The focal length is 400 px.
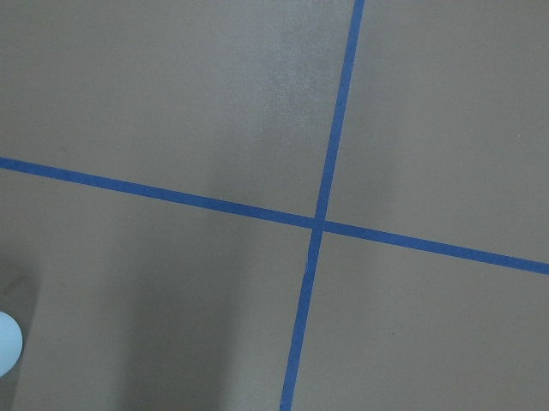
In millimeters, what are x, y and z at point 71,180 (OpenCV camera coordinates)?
(-186, -22, 362)

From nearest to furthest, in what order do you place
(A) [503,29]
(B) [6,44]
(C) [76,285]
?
(C) [76,285], (B) [6,44], (A) [503,29]

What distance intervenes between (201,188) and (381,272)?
18.3cm

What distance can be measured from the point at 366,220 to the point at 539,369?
0.679 feet

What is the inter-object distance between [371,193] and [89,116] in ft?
0.900

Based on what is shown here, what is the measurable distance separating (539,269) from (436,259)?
9.9cm

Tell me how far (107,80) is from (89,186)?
0.103 meters

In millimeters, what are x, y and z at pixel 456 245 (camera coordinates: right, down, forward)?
(171, 39, 371)

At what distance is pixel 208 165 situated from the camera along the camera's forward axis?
14.57 inches

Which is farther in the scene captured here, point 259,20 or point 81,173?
point 259,20

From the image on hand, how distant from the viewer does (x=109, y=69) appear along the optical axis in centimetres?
37.9

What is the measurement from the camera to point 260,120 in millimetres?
378

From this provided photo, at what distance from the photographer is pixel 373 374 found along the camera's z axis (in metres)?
0.351

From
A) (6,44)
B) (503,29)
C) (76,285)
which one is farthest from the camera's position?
(503,29)

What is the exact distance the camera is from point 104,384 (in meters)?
0.340

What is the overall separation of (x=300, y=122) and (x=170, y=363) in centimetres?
24.9

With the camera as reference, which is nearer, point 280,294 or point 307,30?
point 280,294

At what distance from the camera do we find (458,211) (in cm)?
37.5

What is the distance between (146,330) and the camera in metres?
0.347

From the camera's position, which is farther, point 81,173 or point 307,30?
point 307,30

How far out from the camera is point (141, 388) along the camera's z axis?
34.0 centimetres

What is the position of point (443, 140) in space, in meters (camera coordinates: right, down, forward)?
(0.164, -0.061, 0.384)

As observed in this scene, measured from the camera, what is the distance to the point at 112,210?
1.183ft
